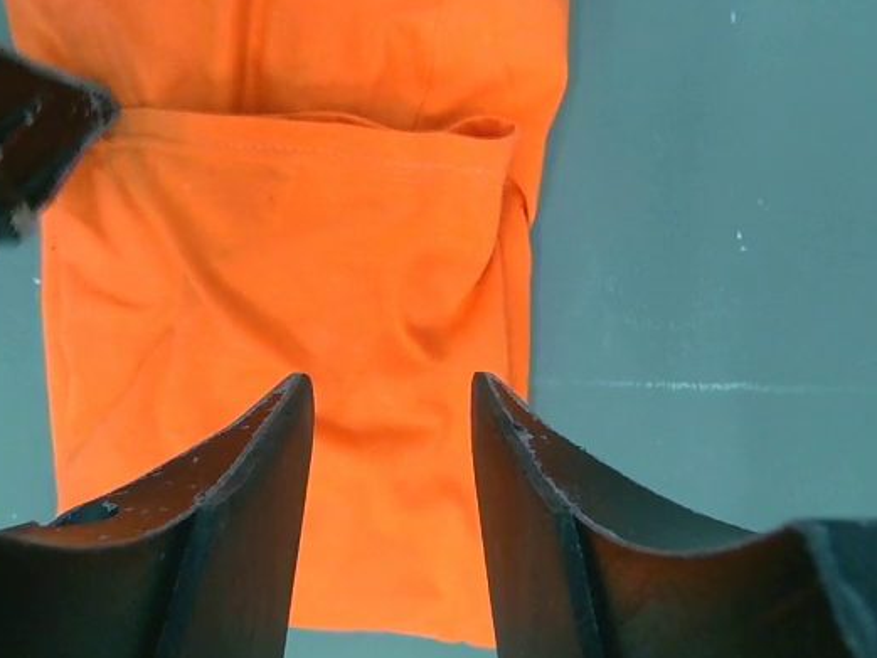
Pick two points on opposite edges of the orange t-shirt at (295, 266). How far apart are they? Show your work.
Physical size ≈ 21.5 cm
Endpoints: (42, 266), (529, 266)
Size in the image = 529 − 42 = 487 px
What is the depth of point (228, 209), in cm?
25.3
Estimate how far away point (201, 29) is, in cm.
25.8
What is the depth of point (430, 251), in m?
0.253
